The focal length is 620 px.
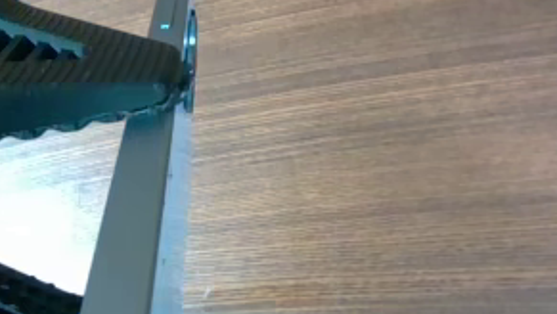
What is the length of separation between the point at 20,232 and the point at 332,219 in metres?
0.247

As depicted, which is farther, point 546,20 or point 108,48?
point 546,20

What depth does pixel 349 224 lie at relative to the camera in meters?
0.441

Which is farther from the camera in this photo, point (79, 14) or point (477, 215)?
point (79, 14)

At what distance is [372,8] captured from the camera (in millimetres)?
491

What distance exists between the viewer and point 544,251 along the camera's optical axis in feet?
1.376

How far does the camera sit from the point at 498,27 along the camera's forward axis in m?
0.471

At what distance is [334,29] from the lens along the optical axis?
1.611ft

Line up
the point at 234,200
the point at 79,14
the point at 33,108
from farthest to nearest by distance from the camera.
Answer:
the point at 79,14
the point at 234,200
the point at 33,108

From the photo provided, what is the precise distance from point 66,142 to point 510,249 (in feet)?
1.091

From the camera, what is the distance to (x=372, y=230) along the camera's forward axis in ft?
1.437

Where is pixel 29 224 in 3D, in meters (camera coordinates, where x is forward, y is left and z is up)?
(0.478, 0.201, -0.056)

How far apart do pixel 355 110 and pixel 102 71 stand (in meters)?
0.374

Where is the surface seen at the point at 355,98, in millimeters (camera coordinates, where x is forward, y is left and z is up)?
(471, -53, 42)

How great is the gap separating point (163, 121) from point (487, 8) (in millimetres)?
418

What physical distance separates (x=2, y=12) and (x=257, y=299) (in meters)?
0.348

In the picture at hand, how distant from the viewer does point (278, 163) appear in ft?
1.518

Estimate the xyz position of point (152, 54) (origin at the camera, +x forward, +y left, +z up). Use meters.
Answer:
(0.112, 0.023, 0.019)

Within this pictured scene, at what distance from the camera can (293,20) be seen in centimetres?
49.9

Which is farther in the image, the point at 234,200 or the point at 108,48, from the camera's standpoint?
the point at 234,200

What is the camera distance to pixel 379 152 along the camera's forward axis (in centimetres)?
45.4

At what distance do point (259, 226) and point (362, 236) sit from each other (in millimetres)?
70

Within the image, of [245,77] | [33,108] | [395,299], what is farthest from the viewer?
[245,77]
